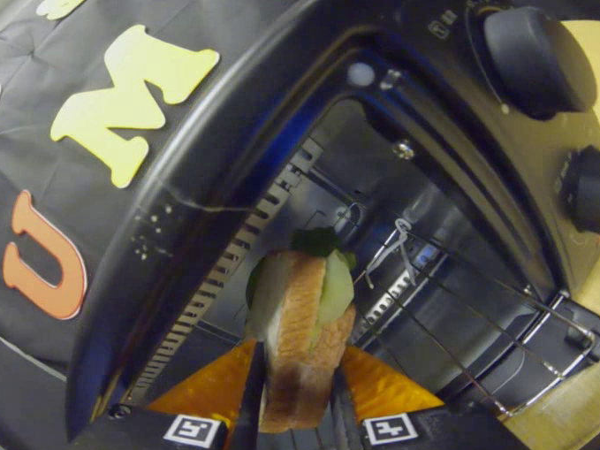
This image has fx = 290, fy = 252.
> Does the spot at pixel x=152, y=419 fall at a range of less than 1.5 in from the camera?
No
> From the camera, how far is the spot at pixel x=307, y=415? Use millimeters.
91 mm
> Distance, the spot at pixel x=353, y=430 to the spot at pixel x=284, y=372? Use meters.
0.041 m
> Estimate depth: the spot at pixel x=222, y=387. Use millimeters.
84 mm
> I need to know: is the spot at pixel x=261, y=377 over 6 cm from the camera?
Yes
